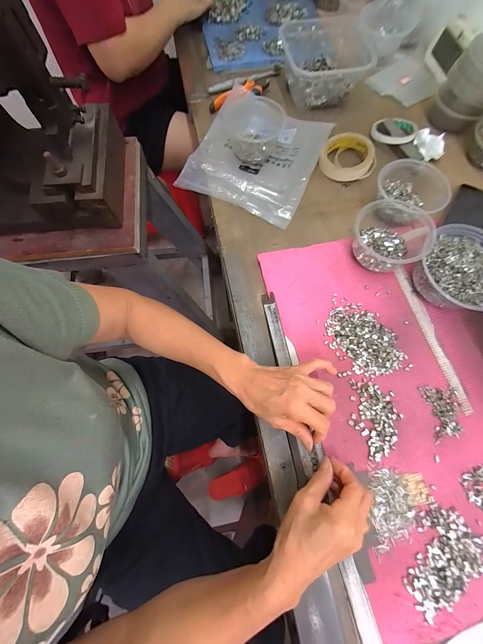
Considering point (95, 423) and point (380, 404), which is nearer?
point (95, 423)

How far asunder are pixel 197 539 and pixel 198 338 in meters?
0.426

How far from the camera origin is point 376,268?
39.5cm

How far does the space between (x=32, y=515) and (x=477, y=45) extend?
2.967ft

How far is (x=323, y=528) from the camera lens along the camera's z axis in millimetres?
238

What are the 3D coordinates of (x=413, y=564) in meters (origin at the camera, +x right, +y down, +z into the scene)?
(0.207, 0.291, 0.290)

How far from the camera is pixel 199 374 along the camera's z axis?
579 mm

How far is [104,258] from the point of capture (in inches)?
19.54

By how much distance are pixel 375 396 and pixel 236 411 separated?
0.329m

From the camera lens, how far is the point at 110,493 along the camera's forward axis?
0.279 m

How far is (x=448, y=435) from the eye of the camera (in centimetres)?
33.2

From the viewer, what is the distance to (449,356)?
37.0 cm

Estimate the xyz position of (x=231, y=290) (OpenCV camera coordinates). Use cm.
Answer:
(-1.7, -5.4, 41.4)

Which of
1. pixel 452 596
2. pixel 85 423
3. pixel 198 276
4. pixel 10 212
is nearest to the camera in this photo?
pixel 85 423

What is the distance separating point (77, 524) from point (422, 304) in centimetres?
52.8

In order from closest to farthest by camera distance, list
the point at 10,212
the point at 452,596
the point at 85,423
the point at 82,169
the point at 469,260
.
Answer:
1. the point at 85,423
2. the point at 452,596
3. the point at 469,260
4. the point at 82,169
5. the point at 10,212

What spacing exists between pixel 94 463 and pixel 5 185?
50.5 centimetres

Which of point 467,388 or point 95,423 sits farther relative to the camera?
point 467,388

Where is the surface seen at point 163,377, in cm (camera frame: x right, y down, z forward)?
(-16.8, 11.8, 52.0)

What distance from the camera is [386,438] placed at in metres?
0.330

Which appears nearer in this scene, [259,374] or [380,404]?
[259,374]

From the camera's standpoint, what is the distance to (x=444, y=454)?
1.074 feet

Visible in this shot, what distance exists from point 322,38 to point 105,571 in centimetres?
112.7
